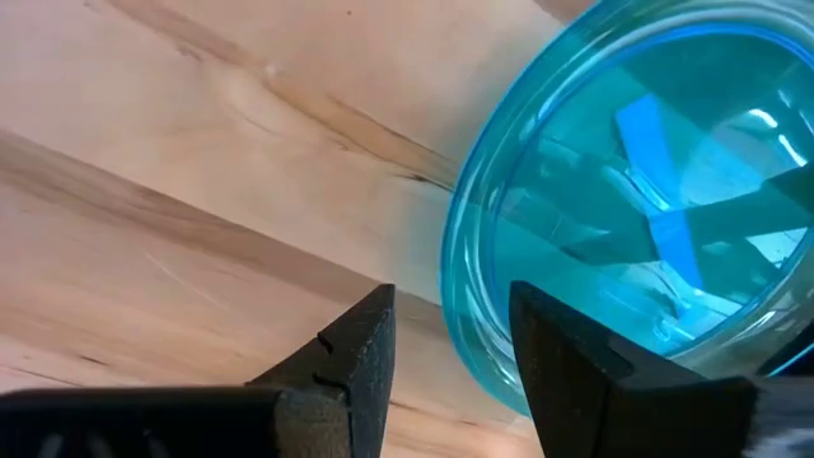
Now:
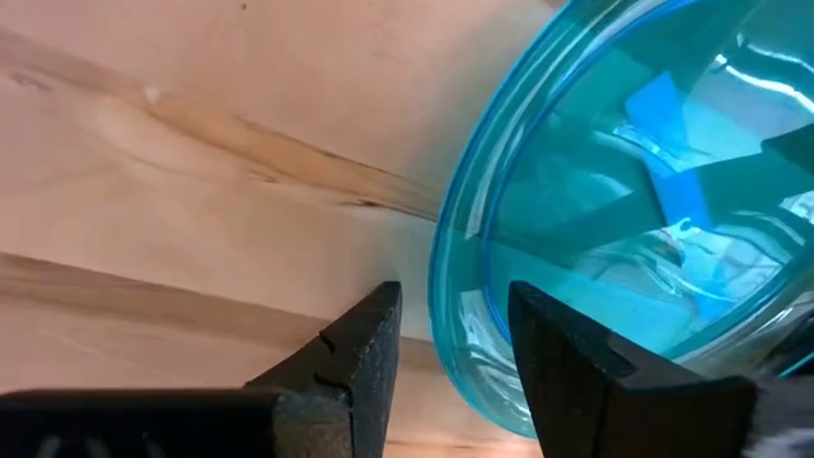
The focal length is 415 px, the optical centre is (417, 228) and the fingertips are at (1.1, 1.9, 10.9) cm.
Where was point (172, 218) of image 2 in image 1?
[265, 170]
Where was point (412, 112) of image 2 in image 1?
[461, 107]
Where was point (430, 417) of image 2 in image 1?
[442, 386]
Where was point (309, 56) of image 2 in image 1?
[390, 55]
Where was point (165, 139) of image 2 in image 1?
[273, 106]
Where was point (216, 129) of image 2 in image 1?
[312, 103]
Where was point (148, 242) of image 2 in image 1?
[242, 188]
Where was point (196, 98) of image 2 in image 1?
[302, 78]
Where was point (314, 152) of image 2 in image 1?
[383, 130]
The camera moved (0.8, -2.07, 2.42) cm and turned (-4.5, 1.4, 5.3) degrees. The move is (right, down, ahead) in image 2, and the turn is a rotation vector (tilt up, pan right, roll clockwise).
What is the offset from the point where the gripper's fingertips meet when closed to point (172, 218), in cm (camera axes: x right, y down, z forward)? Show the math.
Same point in image 1: (265, 170)
Lens distortion: small
Without the rotation = (265, 170) rotated by (4.5, -1.4, -5.3) degrees = (245, 151)
Parallax in x = 245 − 172 = 73 px
Pixels from centre = 245 − 417 = -172 px
Depth = (focal length × move right − pixels from centre × move ahead) ÷ parallax = (415 × 0.8 − (-172) × 2.42) ÷ 73 = (332 − (-416.24)) ÷ 73 = 748.24 ÷ 73 = 10.2 cm
Right of the camera = (x − centre x) × depth ÷ focal length = (172 − 417) × 10.2 ÷ 415 = -6.0 cm
Down from the camera = (y − centre y) × depth ÷ focal length = (218 − 228) × 10.2 ÷ 415 = -0.2 cm
Offset = (right, down, depth) − fingertips = (-6.0, -0.2, 10.2) − (1.1, 1.9, 10.9) = (-7.1, -2.1, -0.7) cm
Would the fingertips close on that exact spot? no
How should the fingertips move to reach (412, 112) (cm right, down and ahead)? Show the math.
Same point in image 1: (461, 107)
Lens distortion: small
Without the rotation = (461, 107) rotated by (4.5, -1.4, -5.3) degrees = (439, 68)
Parallax in y = 68 − 112 = -44 px
Pixels from centre = 68 − 228 = -160 px
Depth = (focal length × move down − pixels from centre × move ahead) ÷ parallax = (415 × (-2.07) − (-160) × 2.42) ÷ (-44) = (-859.05 − (-387.2)) ÷ (-44) = -471.85 ÷ (-44) = 10.7 cm
Right of the camera = (x − centre x) × depth ÷ focal length = (412 − 417) × 10.7 ÷ 415 = -0.1 cm
Down from the camera = (y − centre y) × depth ÷ focal length = (112 − 228) × 10.7 ÷ 415 = -3.0 cm
Offset = (right, down, depth) − fingertips = (-0.1, -3.0, 10.7) − (1.1, 1.9, 10.9) = (-1.2, -4.9, -0.2) cm
Would the fingertips close on that exact spot? no
